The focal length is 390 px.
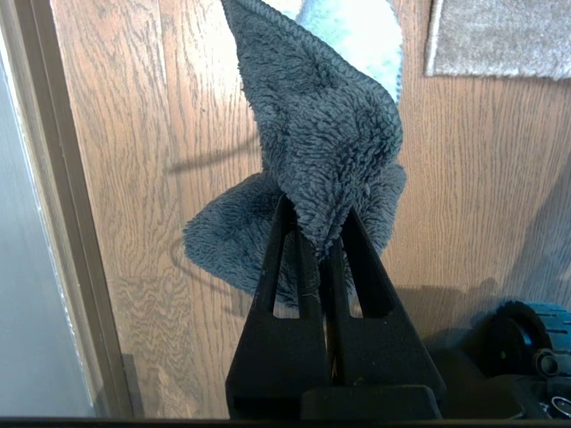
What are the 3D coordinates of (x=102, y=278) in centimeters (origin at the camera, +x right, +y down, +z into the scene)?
(-25.5, 9.0, 53.7)

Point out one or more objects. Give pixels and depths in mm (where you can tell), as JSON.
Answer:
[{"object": "cloth", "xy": [315, 148]}, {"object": "base wheel", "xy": [548, 333], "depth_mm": 445}]

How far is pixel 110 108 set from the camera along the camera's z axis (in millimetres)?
450

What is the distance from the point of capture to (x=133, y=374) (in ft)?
2.015

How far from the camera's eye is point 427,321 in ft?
1.859

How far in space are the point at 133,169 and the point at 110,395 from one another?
1.141 feet

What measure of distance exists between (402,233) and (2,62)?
1.566 feet

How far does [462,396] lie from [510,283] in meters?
0.214

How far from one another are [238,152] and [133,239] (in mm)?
190

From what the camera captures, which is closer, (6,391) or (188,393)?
(6,391)

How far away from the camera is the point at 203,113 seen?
0.453 m

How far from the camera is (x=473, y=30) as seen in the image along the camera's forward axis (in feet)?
1.337

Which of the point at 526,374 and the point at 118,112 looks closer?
the point at 526,374

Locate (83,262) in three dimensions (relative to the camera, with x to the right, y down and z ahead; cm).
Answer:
(-25.7, 6.2, 48.8)

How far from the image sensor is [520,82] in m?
0.435

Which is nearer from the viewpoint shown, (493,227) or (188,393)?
(493,227)

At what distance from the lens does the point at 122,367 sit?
0.602m

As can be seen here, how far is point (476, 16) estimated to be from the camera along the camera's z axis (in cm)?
40.3
